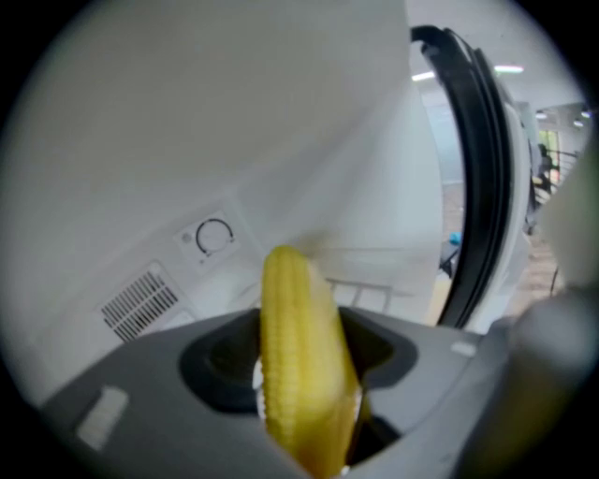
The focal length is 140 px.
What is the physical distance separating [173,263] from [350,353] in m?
0.161

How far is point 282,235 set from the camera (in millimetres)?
164

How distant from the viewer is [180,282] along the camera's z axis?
0.103 metres

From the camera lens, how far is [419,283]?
100 mm

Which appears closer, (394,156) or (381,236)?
(394,156)

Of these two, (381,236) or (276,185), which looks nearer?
(381,236)

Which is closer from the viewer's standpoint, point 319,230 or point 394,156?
point 394,156

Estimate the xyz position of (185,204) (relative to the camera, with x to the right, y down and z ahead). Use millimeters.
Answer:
(-99, -31, 101)

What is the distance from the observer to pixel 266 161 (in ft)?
0.332

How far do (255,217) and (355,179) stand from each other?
11.1cm

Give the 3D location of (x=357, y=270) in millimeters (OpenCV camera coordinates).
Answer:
(57, 31, 133)

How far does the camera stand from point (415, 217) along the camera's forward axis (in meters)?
0.081

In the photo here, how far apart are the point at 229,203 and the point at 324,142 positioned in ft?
0.366

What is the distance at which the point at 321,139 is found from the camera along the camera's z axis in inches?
3.19

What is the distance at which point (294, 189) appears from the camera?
122 millimetres

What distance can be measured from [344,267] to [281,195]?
9.6cm

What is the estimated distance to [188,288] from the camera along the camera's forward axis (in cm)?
10.8

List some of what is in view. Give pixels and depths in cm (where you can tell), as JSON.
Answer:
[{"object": "yellow corn cob", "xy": [304, 374]}, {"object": "dial", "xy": [214, 236], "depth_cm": 13.0}, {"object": "vent", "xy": [140, 302]}]
